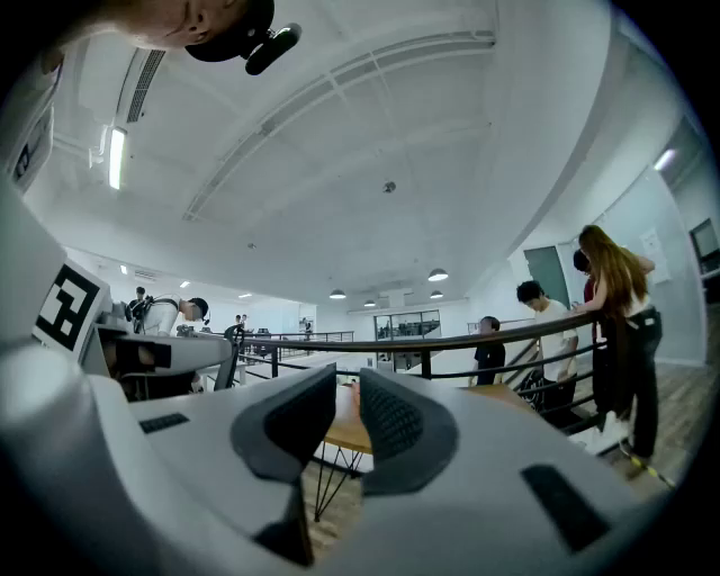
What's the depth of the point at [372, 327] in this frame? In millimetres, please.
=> approximately 7154 mm
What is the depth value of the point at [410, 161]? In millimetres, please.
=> approximately 2214 mm
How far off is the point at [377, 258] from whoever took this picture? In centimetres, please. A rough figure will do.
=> approximately 516 cm
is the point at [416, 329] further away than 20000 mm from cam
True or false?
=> false
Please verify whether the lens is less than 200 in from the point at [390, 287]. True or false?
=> false
